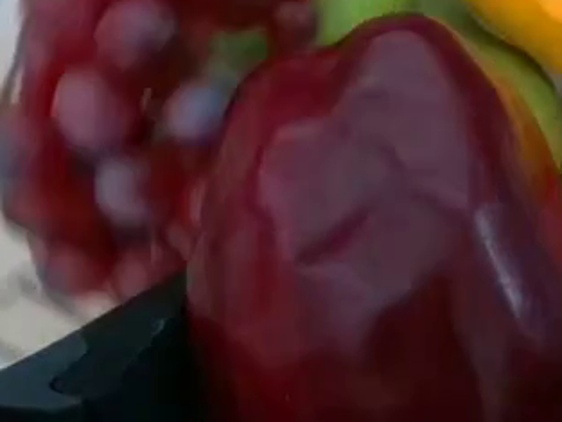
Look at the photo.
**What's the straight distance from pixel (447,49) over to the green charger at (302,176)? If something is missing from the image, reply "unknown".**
unknown

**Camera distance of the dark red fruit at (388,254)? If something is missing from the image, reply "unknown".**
I'd estimate 7.0 cm.

